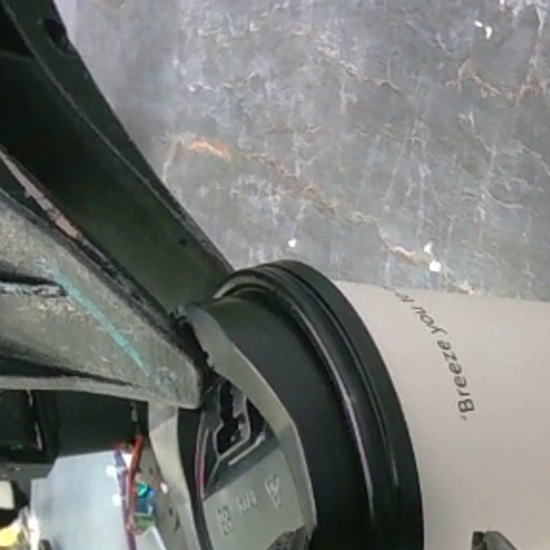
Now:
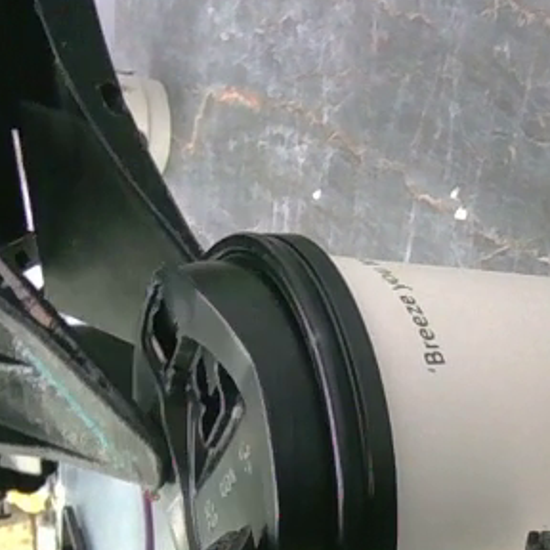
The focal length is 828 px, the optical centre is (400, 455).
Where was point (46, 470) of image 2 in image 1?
[19, 504]
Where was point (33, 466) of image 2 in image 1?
[5, 500]
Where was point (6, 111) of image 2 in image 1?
moved
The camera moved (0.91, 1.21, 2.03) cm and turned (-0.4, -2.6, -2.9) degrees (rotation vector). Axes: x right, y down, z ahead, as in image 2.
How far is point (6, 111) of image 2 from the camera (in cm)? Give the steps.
In image 1: it moved, so can't triangulate
Estimated depth ≈ 20.5 cm
